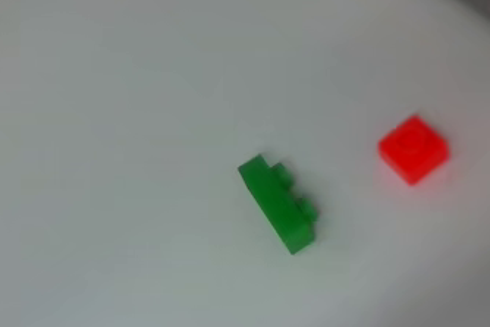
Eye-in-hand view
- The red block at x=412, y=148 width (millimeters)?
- It measures about 18 mm.
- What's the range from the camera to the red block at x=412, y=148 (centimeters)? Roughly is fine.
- It's about 29 cm away.
